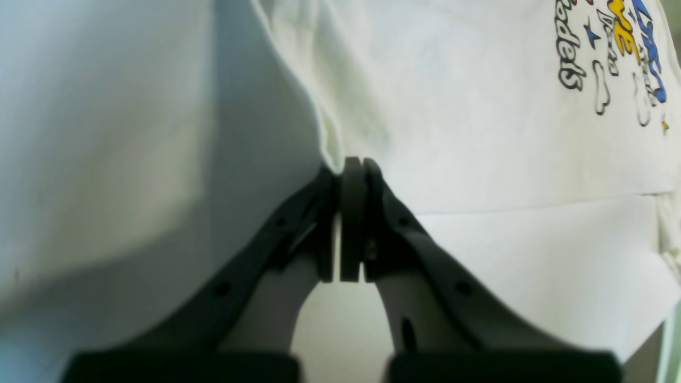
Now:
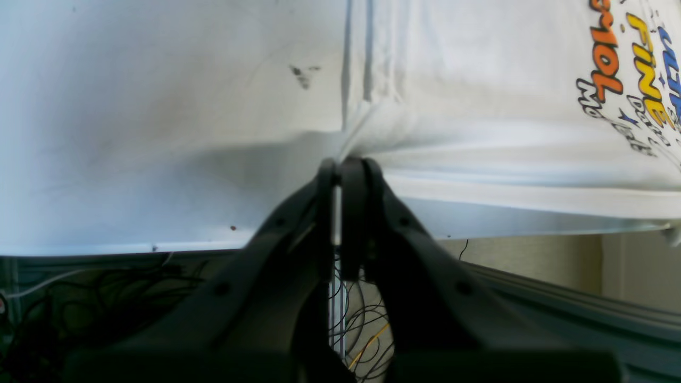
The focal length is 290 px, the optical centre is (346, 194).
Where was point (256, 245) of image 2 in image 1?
on the gripper
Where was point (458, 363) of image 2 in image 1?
on the gripper
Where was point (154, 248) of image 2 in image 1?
out of view
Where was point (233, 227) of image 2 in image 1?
out of view
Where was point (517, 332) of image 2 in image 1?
on the gripper
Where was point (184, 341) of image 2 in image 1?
on the gripper
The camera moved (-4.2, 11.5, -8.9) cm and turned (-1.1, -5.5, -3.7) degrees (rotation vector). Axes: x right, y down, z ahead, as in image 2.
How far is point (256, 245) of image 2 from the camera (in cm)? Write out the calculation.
Match in image 1: it moves with the camera, so can't triangulate
Depth by eye ≈ 7.5 cm
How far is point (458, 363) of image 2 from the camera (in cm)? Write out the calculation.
Match in image 1: it moves with the camera, so can't triangulate
Depth by eye ≈ 4.0 cm
